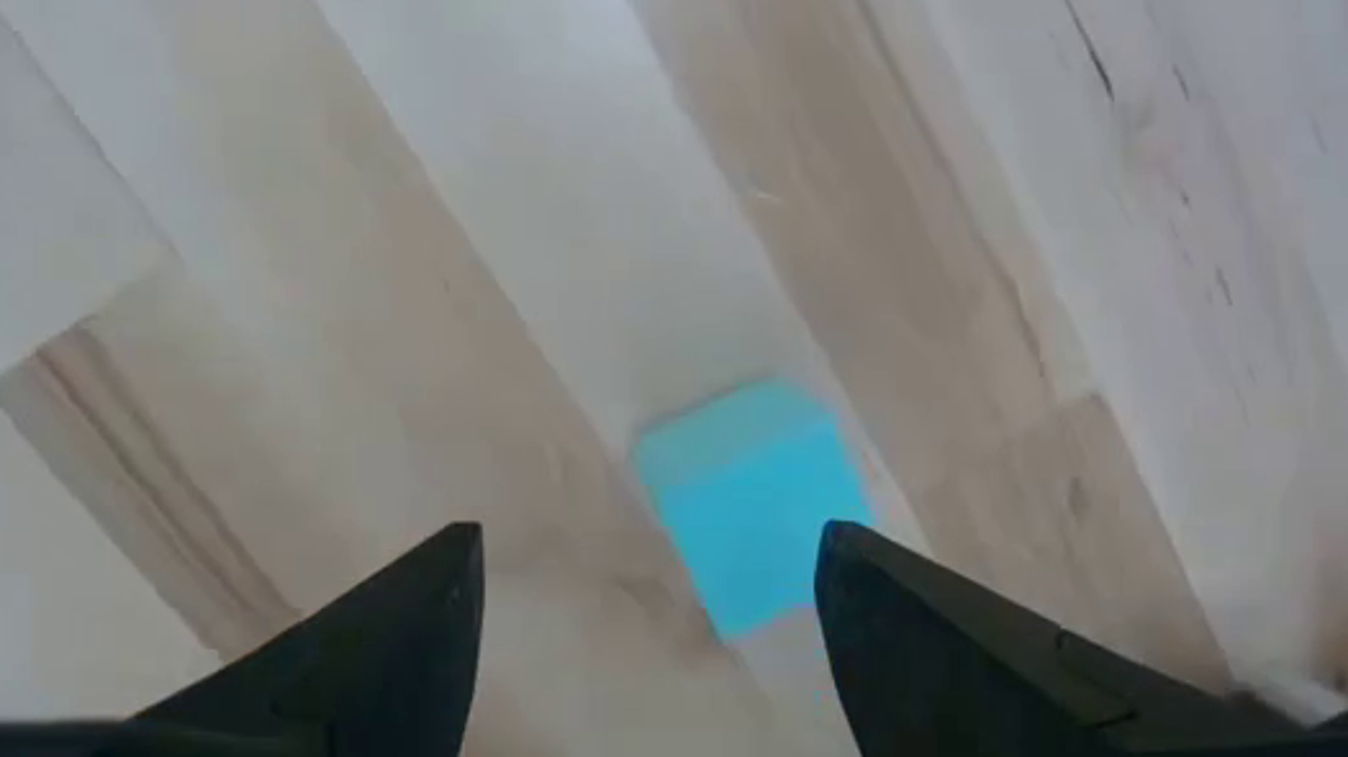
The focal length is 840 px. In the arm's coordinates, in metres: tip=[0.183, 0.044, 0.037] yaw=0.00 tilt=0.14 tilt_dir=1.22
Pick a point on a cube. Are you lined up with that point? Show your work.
Cube: at (748, 501)
Going straight down, the gripper lands at: (623, 463)
Gap right in the image ≈ 0.019 m
Gap up in the image ≈ -0.002 m
Image right, in the arm's axes = (cos(yaw), sin(yaw)) = (cos(0.00), sin(0.00)) = (1.000, 0.000)
Image up, in the arm's axes = (-sin(yaw), cos(yaw)) = (0.000, 1.000)
Move = gap right · image right + gap up · image up = 0.019 · (1.000, 0.000) + (-0.002) · (0.000, 1.000) = (0.019, -0.002) m
Goal = tip + move = (0.183, 0.044) + (0.019, -0.002) = (0.202, 0.042) m
Distance to move = √(0.019² + (-0.002)²) = 0.019 m
Lined up (within 0.02 m)? 0.019 < 0.02, so yes
